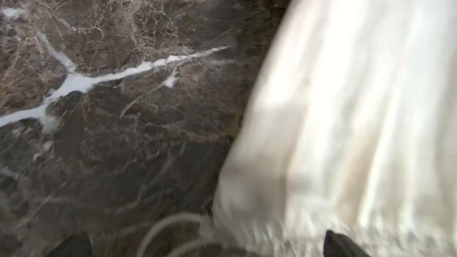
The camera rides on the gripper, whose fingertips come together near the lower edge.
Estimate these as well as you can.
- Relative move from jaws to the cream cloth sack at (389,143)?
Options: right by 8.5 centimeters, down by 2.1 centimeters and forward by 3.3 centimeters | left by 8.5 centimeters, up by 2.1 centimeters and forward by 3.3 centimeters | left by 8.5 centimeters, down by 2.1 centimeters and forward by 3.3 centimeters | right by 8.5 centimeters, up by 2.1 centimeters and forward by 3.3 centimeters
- right by 8.5 centimeters, up by 2.1 centimeters and forward by 3.3 centimeters
